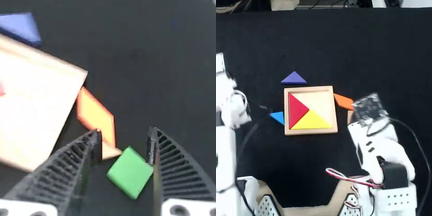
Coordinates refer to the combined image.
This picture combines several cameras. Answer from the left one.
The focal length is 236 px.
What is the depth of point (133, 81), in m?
0.28
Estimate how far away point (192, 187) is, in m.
0.09
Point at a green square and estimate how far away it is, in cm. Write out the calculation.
Pixel: (130, 172)
Opposite edges: (116, 160), (145, 184)
Span in pixels = √((145 - 116)² + (184 - 160)²) = 38 px
Actual span ≈ 3.7 cm
Distance = focal length × actual span / span in pixels = 236 × 3.7 / 38 = 23.0 cm
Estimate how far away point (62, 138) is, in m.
0.23
